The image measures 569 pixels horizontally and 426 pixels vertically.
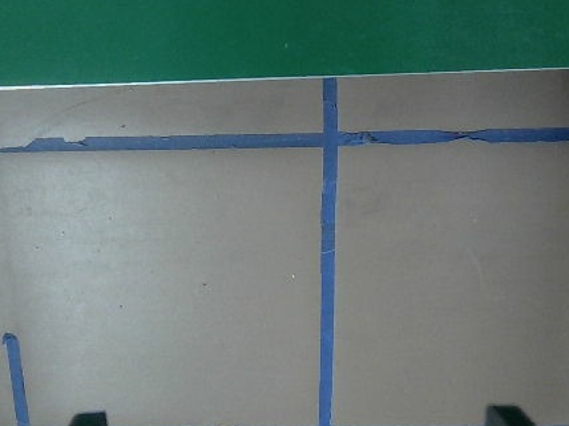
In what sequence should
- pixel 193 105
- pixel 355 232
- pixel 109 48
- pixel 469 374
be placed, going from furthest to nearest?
1. pixel 469 374
2. pixel 355 232
3. pixel 193 105
4. pixel 109 48

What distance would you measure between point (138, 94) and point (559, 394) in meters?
0.40

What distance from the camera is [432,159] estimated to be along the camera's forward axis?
443 mm

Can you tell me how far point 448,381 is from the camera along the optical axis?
0.49m

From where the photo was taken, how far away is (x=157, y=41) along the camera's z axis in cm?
34.6

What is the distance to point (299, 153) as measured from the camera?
1.442ft

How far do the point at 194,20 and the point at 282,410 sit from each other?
0.31 meters

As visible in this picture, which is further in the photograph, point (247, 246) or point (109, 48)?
point (247, 246)

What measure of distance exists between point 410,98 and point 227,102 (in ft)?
0.42

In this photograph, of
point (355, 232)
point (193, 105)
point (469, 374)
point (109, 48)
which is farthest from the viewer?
point (469, 374)

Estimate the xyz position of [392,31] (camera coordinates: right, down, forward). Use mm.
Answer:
(61, -103, 348)

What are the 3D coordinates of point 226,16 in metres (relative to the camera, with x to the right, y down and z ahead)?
(-0.033, -0.112, 0.344)

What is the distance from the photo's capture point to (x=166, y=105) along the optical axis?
16.81 inches

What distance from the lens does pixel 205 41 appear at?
0.35 m

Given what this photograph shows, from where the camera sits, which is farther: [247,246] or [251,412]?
[251,412]

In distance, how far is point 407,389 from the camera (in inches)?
19.46

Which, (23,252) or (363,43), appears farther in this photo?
(23,252)

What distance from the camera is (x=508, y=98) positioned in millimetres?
433

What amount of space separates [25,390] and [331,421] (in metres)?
0.25

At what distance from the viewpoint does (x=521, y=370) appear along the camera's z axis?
1.613 feet

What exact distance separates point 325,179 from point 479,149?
0.11m

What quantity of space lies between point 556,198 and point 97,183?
332mm

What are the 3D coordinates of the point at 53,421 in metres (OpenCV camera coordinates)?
(-0.188, 0.170, 0.496)
